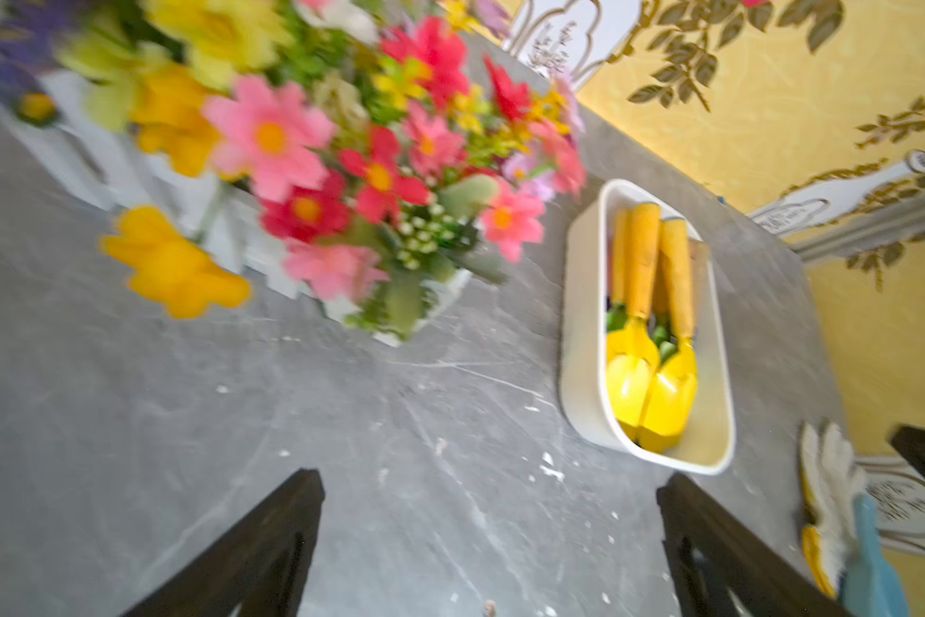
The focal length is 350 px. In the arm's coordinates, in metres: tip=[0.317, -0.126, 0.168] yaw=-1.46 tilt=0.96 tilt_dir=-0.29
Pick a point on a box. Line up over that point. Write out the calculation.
Box: at (576, 336)
Going straight down, the gripper lands at: (360, 464)
Error right in the image ≈ 0.164 m
Error up in the image ≈ 0.092 m
Image right, in the arm's axes = (cos(yaw), sin(yaw)) = (cos(-1.46), sin(-1.46)) = (0.111, -0.994)
Image up, in the arm's axes = (-sin(yaw), cos(yaw)) = (0.994, 0.111)
Move = error right * image right + error up * image up = 0.164 * (0.111, -0.994) + 0.092 * (0.994, 0.111) = (0.110, -0.153) m
New position = tip + move = (0.317, -0.126) + (0.110, -0.153) = (0.427, -0.279) m
Distance to move = sqrt(0.110^2 + (-0.153)^2) = 0.188 m
Lined up before the move (within 0.02 m)? 0.188 >= 0.02, so no
